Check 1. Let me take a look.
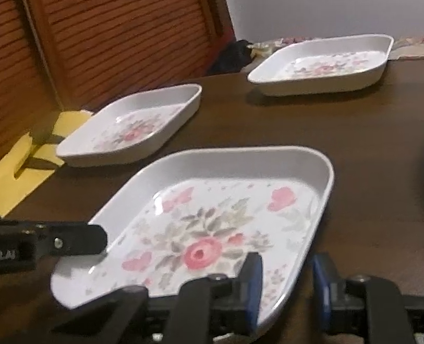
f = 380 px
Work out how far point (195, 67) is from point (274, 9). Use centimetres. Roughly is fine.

roughly 115 centimetres

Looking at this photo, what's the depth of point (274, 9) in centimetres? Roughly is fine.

roughly 220 centimetres

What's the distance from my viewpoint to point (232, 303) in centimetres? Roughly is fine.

roughly 10 centimetres

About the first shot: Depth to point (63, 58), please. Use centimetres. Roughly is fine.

roughly 90 centimetres

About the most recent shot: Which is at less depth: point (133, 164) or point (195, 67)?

point (133, 164)

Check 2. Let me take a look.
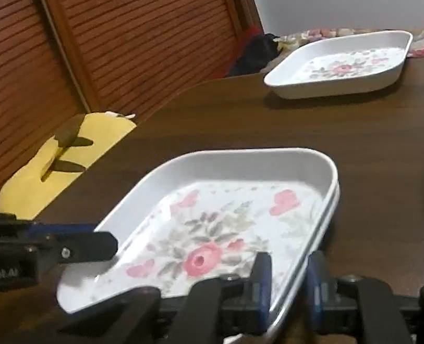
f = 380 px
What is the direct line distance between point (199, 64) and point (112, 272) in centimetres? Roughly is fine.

roughly 111 centimetres

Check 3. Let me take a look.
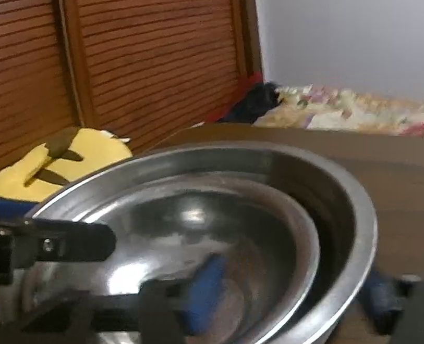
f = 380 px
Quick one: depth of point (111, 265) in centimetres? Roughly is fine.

roughly 19 centimetres

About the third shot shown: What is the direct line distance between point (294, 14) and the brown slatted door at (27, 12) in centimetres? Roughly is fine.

roughly 179 centimetres

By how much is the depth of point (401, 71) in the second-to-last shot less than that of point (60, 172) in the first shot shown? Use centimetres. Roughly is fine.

6 centimetres

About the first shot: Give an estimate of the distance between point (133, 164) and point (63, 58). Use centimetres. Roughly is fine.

roughly 69 centimetres

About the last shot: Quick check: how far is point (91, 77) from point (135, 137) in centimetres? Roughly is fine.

roughly 22 centimetres

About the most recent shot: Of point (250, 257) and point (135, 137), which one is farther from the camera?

point (135, 137)

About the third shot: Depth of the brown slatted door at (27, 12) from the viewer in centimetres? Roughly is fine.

roughly 78 centimetres

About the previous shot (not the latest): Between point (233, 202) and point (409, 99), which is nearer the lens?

point (233, 202)

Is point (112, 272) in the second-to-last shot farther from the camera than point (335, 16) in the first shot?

no

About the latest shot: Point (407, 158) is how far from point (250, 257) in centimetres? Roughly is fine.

roughly 24 centimetres

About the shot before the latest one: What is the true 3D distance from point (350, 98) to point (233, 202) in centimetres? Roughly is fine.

roughly 18 centimetres

